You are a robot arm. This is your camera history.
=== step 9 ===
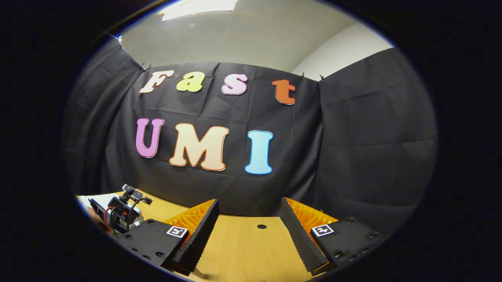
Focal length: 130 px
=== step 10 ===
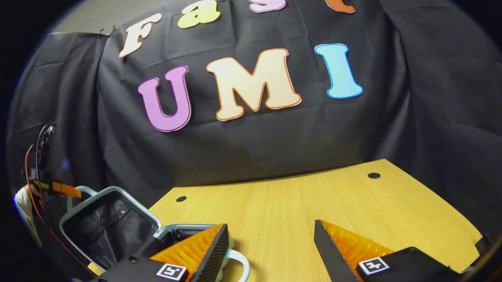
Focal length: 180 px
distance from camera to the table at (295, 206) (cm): 55
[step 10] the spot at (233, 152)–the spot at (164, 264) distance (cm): 71
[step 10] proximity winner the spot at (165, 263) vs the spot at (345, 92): spot at (165, 263)
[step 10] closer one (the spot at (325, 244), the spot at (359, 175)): spot at (325, 244)
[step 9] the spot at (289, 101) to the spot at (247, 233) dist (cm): 105
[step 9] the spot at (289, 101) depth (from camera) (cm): 91
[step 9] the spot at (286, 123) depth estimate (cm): 88
